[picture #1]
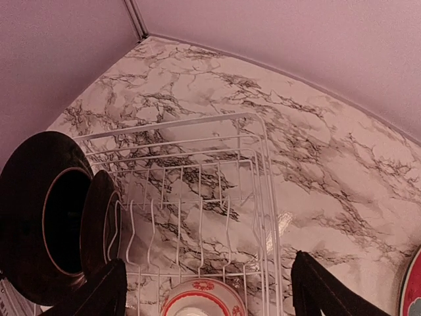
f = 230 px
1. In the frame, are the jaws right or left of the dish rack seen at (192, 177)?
Right
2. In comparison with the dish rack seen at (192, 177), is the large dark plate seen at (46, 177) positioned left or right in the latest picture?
Left
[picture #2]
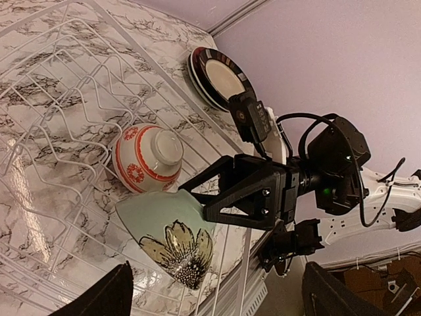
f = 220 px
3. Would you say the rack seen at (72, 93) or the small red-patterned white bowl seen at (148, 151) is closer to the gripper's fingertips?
The small red-patterned white bowl
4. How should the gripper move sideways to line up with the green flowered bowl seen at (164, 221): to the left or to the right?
Left
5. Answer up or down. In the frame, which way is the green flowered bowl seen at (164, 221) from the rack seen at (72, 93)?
Down
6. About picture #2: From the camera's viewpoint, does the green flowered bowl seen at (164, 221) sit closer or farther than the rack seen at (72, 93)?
Closer
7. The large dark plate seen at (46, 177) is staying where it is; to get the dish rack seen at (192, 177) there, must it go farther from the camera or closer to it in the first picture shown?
Closer
